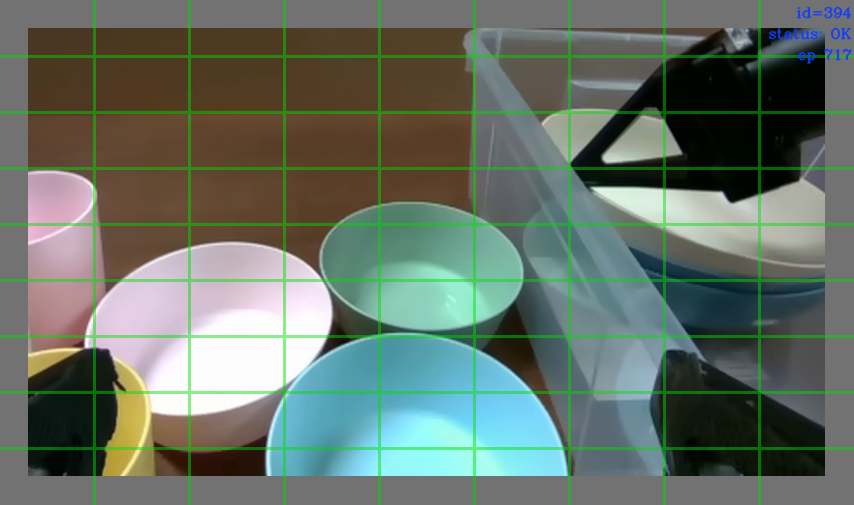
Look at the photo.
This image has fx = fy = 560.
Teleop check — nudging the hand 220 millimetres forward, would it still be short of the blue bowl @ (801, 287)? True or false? False
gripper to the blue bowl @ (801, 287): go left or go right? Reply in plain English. Looks like right.
